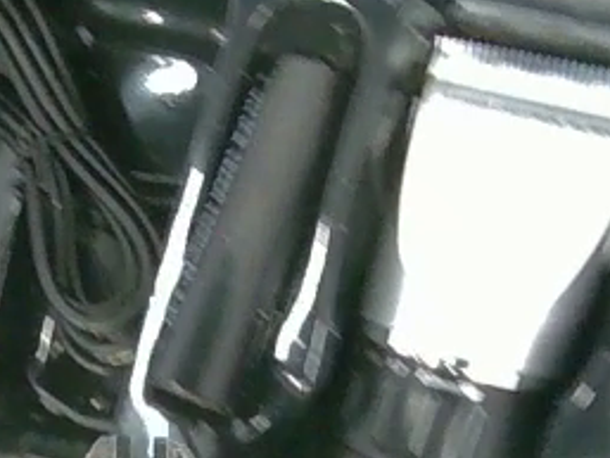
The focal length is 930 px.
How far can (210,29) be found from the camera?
21.2cm

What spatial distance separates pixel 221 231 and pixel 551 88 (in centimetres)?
6.4

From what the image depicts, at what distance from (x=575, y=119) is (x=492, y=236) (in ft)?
0.084

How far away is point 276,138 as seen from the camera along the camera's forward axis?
17.4 centimetres

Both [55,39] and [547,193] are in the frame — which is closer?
[547,193]

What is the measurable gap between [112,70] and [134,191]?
32 millimetres

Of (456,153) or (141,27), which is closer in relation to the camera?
(456,153)

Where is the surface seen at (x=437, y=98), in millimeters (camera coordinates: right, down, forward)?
(23, -23, 178)

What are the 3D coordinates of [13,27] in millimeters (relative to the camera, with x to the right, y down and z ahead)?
(-67, -47, 212)

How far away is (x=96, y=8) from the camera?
218mm

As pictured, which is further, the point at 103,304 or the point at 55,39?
the point at 55,39

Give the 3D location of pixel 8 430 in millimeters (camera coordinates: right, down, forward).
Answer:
(-64, 43, 191)

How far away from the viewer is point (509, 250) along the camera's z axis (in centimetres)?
16.9

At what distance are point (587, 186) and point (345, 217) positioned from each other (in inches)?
1.63

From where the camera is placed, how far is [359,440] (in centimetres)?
16.9

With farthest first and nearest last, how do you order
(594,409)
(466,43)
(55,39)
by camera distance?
(55,39), (466,43), (594,409)

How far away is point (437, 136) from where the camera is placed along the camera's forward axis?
0.176m

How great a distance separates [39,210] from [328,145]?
6.9cm

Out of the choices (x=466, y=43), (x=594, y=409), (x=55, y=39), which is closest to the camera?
(x=594, y=409)

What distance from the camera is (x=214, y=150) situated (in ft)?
0.583

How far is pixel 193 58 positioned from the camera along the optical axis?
0.716 feet

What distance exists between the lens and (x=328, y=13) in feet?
0.568

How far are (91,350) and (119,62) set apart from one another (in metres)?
0.071
